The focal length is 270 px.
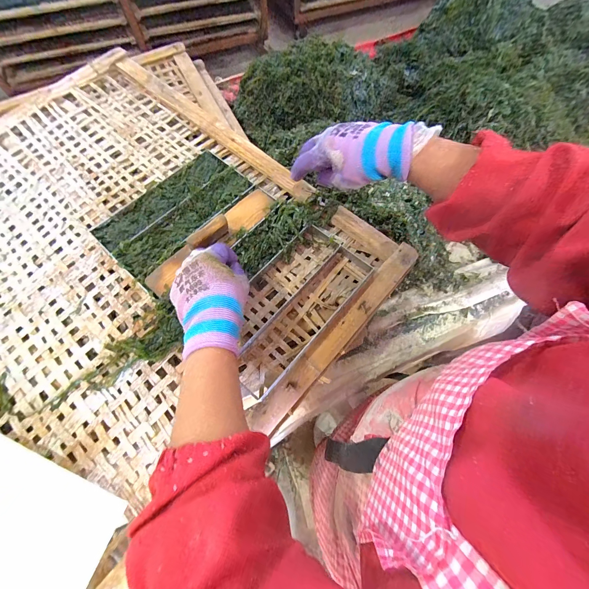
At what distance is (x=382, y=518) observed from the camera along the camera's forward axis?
191mm

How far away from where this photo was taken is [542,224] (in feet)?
0.83

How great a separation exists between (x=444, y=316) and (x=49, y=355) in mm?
618

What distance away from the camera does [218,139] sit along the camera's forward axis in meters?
0.52

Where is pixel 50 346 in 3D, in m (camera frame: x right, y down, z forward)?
(-0.332, 0.070, 0.370)

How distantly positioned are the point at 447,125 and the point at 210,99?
52.9 centimetres

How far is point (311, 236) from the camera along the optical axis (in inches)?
17.02

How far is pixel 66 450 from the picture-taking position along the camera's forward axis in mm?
330

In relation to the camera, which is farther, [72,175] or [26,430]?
[72,175]

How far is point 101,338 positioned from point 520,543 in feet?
1.45

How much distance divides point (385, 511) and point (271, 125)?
70.9 centimetres

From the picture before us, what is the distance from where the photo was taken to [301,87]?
598 mm

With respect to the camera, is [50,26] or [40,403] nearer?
[40,403]

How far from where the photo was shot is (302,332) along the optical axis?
38.0 cm

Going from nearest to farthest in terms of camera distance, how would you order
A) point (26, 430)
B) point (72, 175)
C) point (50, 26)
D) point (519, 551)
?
1. point (519, 551)
2. point (26, 430)
3. point (72, 175)
4. point (50, 26)

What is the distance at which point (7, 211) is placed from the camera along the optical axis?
0.47 metres

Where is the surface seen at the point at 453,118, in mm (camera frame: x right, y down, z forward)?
(344, -380, 587)

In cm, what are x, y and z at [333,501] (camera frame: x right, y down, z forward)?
(5.3, 28.5, 37.5)

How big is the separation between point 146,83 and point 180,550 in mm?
770

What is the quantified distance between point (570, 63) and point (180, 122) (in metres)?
1.06

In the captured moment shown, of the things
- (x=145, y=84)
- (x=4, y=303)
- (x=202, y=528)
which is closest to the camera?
(x=202, y=528)

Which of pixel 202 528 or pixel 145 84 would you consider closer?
pixel 202 528

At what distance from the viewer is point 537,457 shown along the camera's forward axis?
12.6 centimetres
